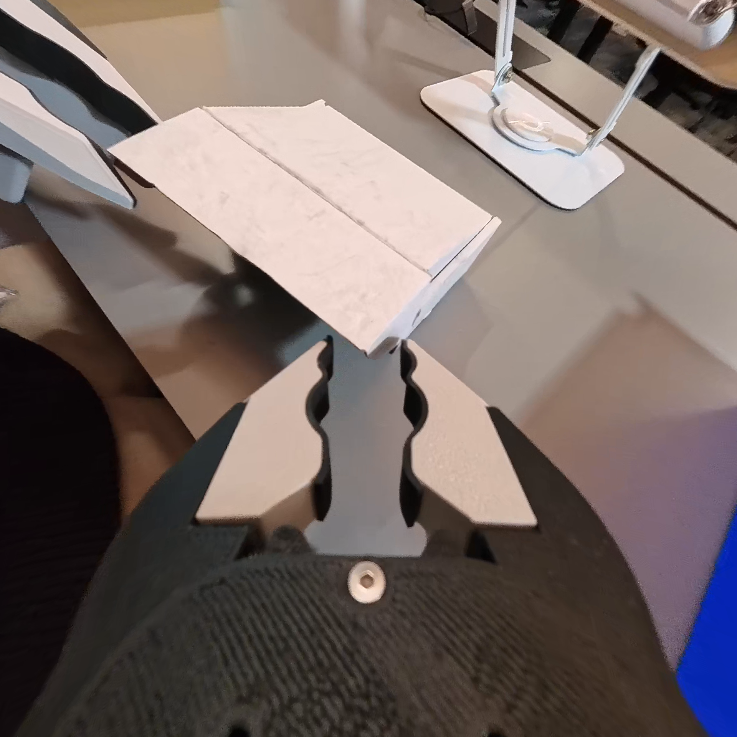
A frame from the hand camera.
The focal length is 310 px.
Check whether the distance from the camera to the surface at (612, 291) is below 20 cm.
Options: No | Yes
No

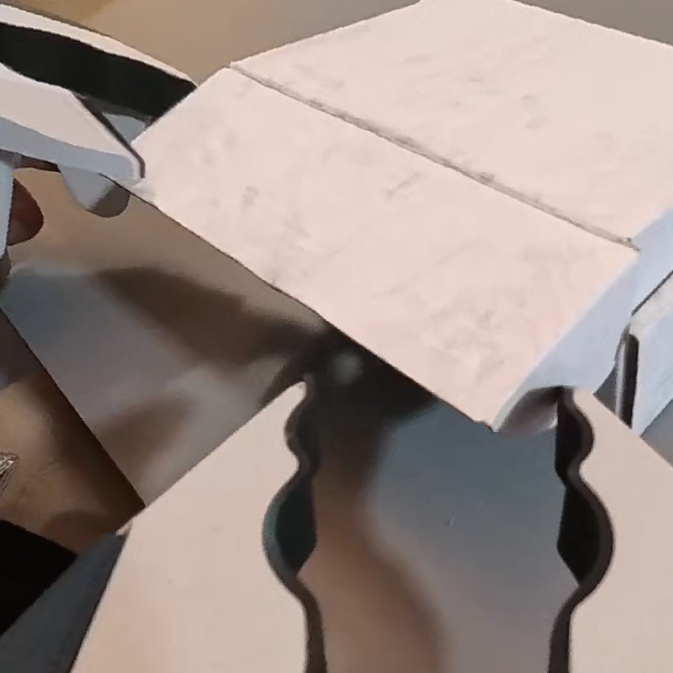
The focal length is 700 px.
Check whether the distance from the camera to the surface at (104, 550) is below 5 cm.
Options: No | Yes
No

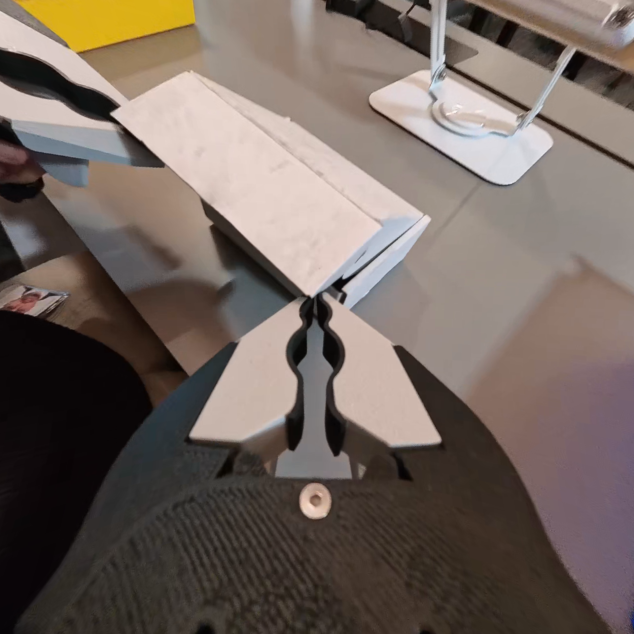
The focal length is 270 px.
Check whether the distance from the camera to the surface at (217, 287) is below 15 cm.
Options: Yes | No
No

